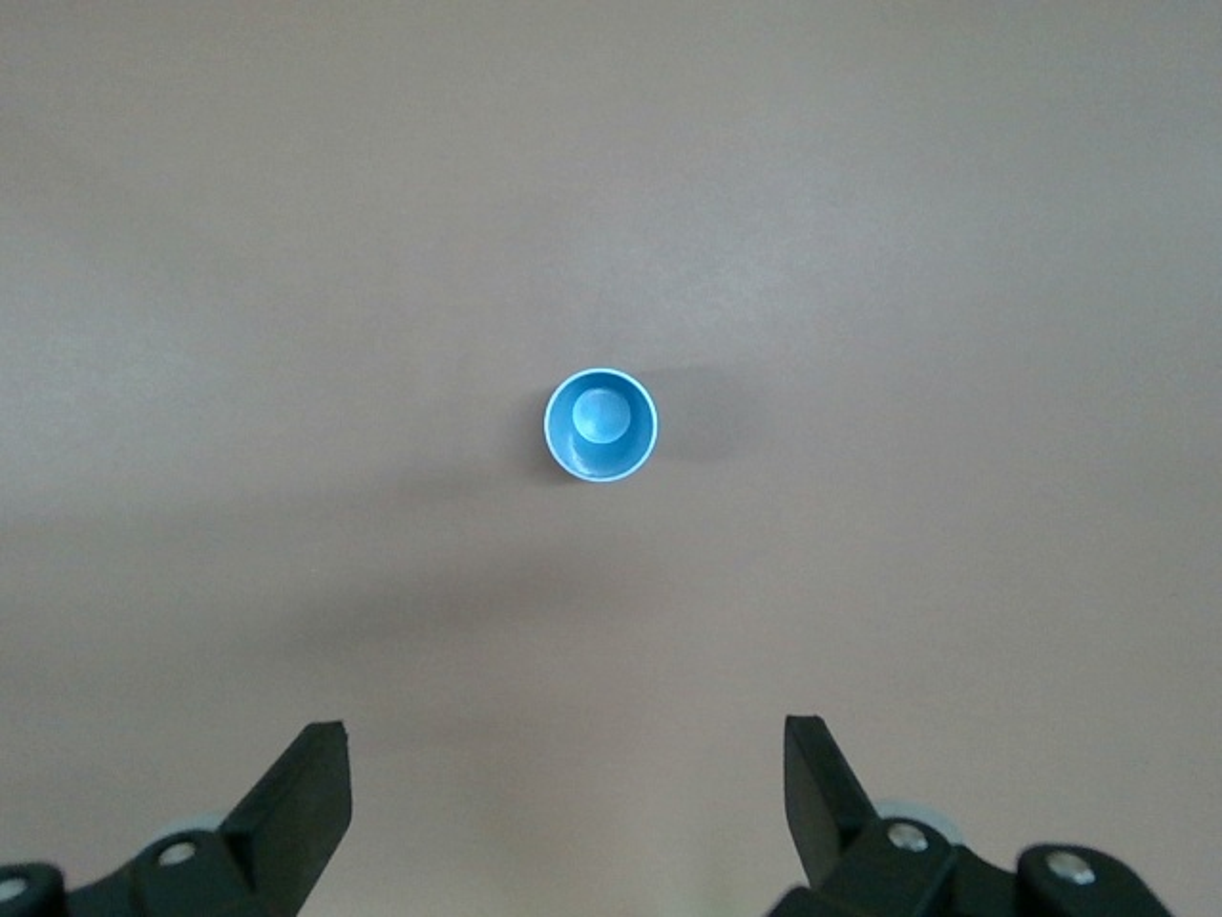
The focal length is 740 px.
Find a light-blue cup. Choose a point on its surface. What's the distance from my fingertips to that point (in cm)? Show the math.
Where the fingertips would meet: pixel (567, 730), depth: about 16.4 cm
Light-blue cup: pixel (600, 419), depth: about 60.6 cm
Forward = object depth - fingertip depth = 60.6 - 16.4 = 44.2 cm
Right of the fingertips: about -0.2 cm
Down from the fingertips: about -9.4 cm
Straight-line distance = sqrt(forward^2 + right^2 + down^2) = sqrt(44.2^2 + (-0.2)^2 + (-9.4)^2) = 45.2 cm
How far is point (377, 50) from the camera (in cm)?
57.3
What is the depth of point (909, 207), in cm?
58.5
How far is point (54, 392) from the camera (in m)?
0.61
